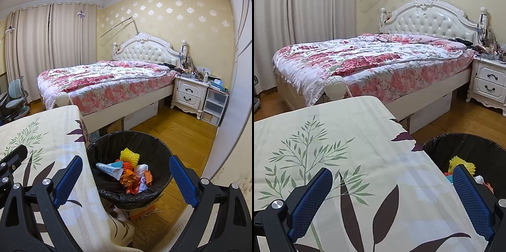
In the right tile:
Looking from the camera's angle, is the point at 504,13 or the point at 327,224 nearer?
the point at 327,224

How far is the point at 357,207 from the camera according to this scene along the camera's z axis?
20.6 cm

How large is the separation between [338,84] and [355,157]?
435 millimetres

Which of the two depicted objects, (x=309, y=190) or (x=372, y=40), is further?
(x=372, y=40)

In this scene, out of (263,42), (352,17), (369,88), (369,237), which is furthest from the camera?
(352,17)

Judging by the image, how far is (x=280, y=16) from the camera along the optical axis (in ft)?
6.53

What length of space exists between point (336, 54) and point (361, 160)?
1.07m

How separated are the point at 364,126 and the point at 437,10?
2.40 m

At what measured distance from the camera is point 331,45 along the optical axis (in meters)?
1.79

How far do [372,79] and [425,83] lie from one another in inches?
19.30

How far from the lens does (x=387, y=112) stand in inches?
16.39

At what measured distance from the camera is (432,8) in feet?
6.39

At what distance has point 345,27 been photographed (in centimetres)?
288.6

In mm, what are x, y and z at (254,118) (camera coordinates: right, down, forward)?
(-1613, -82, 1750)

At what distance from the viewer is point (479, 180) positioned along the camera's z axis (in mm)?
370

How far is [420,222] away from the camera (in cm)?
18.4

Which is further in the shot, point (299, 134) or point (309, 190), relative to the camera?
point (299, 134)

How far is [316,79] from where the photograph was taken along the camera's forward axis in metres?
0.71

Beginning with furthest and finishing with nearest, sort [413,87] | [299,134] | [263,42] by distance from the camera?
[263,42], [413,87], [299,134]

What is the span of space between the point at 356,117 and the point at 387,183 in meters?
0.20

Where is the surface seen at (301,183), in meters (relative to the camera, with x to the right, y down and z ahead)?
(-0.123, 0.089, 0.236)

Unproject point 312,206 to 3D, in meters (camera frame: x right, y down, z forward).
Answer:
(-0.037, 0.044, 0.080)
